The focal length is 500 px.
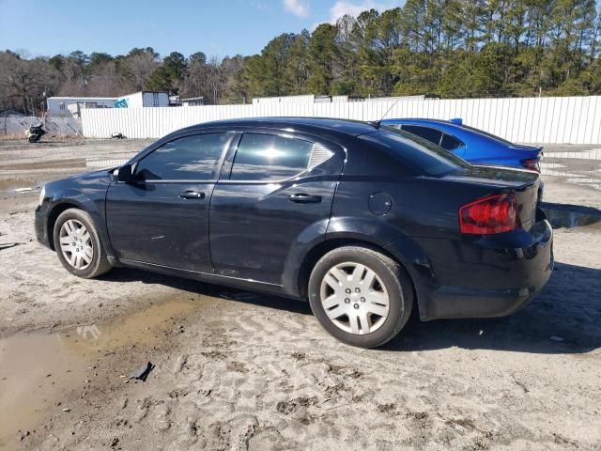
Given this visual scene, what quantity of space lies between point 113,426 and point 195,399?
49 centimetres

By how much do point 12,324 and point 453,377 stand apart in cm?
353

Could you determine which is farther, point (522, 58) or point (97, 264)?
point (522, 58)

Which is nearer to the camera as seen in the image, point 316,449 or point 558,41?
point 316,449

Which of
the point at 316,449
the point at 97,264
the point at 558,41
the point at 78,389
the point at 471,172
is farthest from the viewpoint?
the point at 558,41

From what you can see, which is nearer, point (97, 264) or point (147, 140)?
point (97, 264)

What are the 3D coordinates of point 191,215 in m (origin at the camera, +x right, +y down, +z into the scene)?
(-0.93, -0.08, 4.26)

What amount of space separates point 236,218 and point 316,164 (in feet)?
2.58

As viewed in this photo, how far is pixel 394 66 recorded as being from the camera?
53250mm

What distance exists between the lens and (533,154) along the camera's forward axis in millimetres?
6984

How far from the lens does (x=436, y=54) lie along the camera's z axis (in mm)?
51375

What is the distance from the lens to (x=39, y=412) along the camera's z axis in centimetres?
299

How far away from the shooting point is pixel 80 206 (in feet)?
16.5

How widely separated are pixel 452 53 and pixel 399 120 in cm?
4671

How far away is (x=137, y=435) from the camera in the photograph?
9.06 ft

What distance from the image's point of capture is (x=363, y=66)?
186 ft

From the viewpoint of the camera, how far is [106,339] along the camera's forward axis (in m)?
3.93

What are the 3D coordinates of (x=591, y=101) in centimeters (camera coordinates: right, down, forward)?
(1294, -554, 2241)

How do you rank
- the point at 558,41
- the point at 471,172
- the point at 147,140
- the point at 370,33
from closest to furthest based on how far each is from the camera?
the point at 471,172 → the point at 147,140 → the point at 558,41 → the point at 370,33

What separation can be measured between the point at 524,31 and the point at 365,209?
46.9m

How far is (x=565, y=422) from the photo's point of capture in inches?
110

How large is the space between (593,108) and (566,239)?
19244 mm

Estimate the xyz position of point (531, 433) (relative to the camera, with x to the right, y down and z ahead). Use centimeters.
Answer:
(124, 112, 272)
